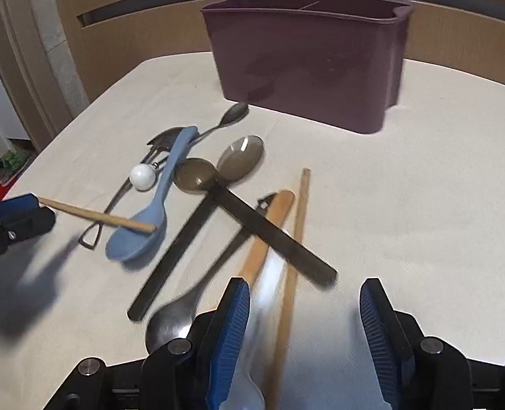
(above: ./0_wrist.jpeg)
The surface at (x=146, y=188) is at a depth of 248 mm.
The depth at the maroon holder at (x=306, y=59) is 231 mm.
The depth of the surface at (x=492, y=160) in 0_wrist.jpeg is 205 mm.
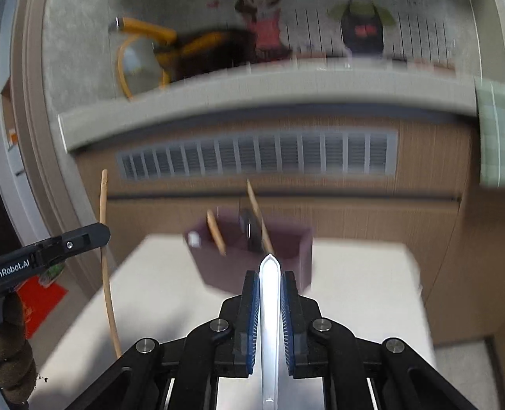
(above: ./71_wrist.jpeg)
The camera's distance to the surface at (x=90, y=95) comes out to 575 mm.
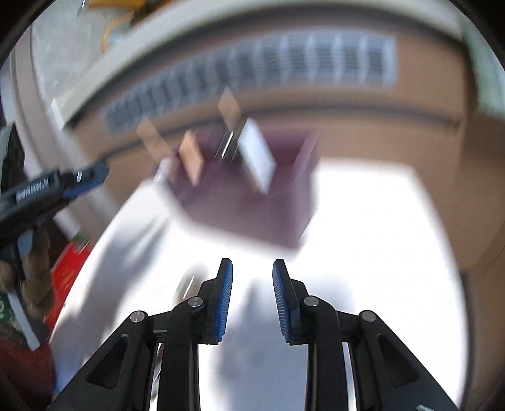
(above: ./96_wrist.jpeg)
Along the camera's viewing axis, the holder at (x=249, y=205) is 185 mm out.
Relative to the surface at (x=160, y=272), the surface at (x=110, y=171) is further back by 242 mm.
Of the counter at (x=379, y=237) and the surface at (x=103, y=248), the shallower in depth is the counter at (x=379, y=237).
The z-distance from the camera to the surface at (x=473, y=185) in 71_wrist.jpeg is 303 mm.
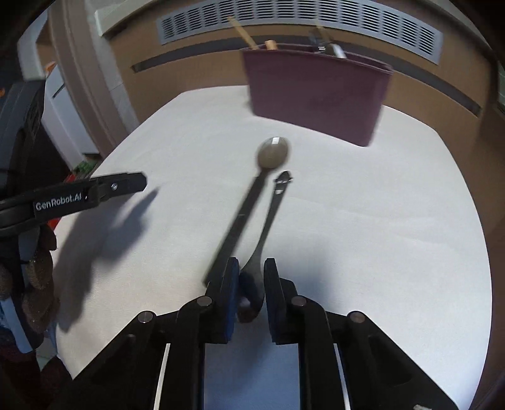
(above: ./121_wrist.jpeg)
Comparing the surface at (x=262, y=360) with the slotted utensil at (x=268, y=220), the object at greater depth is the slotted utensil at (x=268, y=220).
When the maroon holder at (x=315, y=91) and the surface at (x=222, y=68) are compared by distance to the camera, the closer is the maroon holder at (x=315, y=91).
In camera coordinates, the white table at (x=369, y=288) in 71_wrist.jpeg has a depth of 334 mm.
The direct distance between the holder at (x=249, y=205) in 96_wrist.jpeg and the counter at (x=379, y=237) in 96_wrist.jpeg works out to 153 mm.
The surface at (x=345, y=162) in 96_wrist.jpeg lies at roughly 292 mm from the camera.
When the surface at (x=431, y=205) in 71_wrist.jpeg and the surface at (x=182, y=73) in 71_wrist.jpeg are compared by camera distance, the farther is the surface at (x=182, y=73) in 71_wrist.jpeg.
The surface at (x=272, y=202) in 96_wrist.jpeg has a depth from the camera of 168 mm.
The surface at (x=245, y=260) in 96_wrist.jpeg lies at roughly 216 mm from the camera.
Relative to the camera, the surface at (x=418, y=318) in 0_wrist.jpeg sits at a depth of 142 mm.
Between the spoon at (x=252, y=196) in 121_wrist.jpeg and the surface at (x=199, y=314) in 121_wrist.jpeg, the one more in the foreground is the surface at (x=199, y=314) in 121_wrist.jpeg.
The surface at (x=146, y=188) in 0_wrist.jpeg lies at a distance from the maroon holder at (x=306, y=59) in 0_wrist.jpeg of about 166 mm.
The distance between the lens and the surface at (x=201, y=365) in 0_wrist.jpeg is 73 mm.
